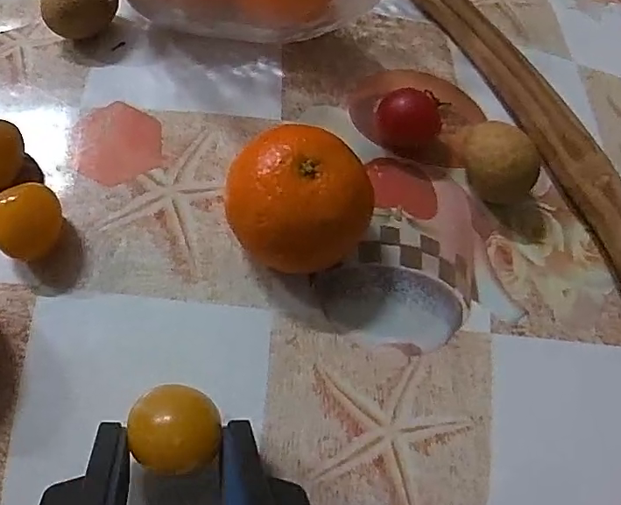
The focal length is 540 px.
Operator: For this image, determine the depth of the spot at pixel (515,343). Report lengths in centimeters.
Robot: The depth is 15.5 centimeters.
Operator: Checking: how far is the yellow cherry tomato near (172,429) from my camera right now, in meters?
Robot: Roughly 0.101 meters.
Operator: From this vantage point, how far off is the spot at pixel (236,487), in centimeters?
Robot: 8.8 centimeters or so.
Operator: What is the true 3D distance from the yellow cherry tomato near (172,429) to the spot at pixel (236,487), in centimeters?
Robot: I get 2.1 centimeters.
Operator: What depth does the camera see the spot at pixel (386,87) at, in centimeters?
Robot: Estimated at 18.5 centimeters.
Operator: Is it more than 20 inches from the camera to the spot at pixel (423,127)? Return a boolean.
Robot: False
